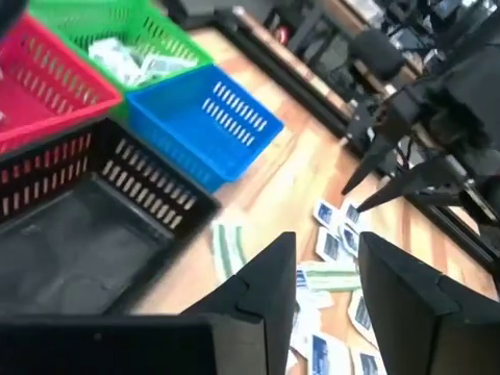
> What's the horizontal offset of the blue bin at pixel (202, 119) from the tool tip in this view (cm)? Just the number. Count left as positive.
12.7
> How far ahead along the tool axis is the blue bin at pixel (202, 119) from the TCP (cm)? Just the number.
31.4
